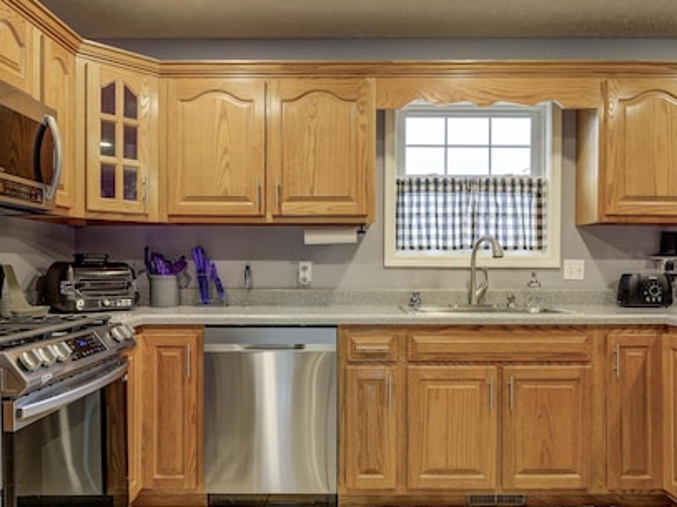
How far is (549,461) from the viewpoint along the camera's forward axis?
2563 mm

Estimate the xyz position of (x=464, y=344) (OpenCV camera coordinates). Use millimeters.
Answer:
(571, 415, 2578)

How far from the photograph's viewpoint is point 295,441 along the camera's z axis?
256 centimetres

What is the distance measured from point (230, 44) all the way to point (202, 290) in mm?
1381

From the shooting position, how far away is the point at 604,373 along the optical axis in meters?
2.58

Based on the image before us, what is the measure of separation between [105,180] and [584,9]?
97.9 inches

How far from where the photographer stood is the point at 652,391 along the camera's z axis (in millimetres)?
2562

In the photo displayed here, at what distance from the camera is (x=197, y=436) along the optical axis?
8.45 feet

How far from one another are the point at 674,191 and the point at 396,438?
1.85m

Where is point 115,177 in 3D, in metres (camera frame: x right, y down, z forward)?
(-1.07, -0.36, 2.82)

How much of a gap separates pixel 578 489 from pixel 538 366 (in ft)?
1.95

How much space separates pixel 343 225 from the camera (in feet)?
10.0

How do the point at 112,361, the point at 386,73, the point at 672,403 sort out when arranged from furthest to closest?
the point at 386,73
the point at 672,403
the point at 112,361

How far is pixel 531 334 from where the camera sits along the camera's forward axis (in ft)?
8.46

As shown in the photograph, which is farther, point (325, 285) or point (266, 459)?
point (325, 285)

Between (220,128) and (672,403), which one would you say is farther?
(220,128)

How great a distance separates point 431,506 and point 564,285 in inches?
56.8

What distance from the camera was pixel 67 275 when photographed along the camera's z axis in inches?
105

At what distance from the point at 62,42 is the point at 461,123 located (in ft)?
6.78

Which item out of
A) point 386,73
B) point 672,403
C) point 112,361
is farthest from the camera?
point 386,73

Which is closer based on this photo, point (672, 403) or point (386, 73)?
point (672, 403)

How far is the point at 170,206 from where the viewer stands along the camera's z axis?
2.94 m

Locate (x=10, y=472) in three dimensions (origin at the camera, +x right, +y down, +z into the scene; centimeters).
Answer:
(-83, 55, 143)
